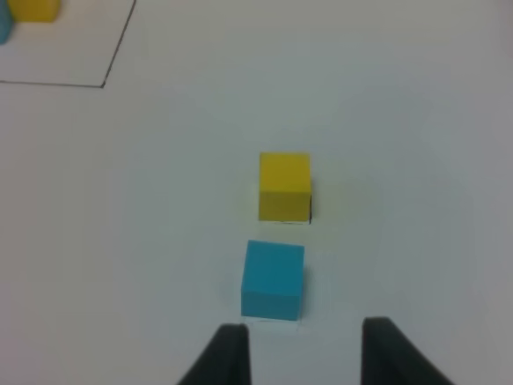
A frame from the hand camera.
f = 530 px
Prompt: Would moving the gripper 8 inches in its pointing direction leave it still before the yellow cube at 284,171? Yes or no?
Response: yes

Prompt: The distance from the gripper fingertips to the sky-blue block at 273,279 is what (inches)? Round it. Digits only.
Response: 10

